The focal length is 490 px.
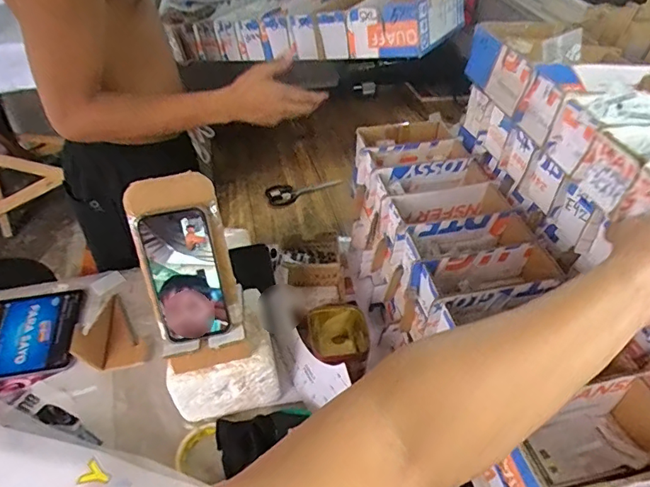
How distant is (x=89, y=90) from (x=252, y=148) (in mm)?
628

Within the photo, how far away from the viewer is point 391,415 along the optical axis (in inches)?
11.38

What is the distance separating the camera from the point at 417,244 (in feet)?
2.16

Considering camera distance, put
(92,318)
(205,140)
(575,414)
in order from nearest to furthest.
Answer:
(575,414) < (92,318) < (205,140)

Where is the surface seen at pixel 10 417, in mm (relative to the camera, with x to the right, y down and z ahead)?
(-464, 257, 719)

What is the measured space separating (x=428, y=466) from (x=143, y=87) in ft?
2.57

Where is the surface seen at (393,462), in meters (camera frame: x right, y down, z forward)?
(0.039, 0.124, 0.277)

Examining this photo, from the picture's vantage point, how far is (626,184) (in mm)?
472

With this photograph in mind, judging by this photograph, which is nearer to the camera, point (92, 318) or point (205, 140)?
point (92, 318)

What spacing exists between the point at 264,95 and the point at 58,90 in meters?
0.30

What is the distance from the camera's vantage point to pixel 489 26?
2.276 ft

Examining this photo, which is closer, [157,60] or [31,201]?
[157,60]

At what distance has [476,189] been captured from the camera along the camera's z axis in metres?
0.74

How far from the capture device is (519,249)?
61.9cm

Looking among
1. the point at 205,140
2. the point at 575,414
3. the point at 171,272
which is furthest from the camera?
the point at 205,140

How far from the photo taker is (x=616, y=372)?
0.49m

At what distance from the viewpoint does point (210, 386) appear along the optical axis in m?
0.65

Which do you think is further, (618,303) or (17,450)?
(17,450)

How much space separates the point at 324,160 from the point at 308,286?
0.63m

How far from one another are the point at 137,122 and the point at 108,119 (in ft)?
0.14

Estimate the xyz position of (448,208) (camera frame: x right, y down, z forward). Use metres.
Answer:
(0.189, -0.054, 0.746)

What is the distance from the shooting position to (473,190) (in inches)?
28.96

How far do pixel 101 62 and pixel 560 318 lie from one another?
70.0 centimetres
